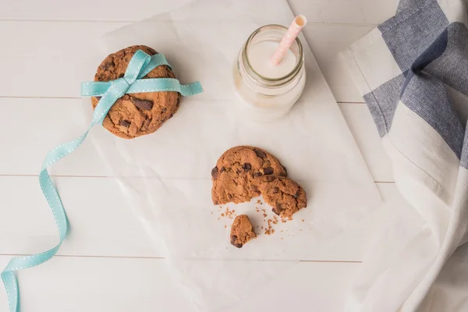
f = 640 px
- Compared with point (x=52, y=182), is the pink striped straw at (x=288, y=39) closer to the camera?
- yes
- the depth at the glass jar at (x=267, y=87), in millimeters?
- 547 millimeters
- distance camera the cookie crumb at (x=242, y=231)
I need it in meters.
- 0.588 meters
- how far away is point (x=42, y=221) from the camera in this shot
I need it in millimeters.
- 606 millimeters
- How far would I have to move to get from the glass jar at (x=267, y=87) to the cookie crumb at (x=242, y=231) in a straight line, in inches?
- 5.3 inches
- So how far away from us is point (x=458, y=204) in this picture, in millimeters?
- 556 millimeters
